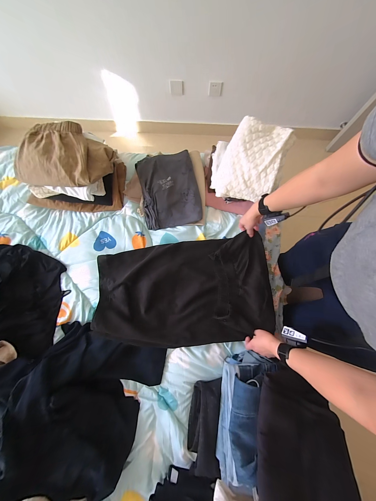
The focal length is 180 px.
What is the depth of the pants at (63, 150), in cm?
64.3
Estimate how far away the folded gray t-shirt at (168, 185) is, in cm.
75.3
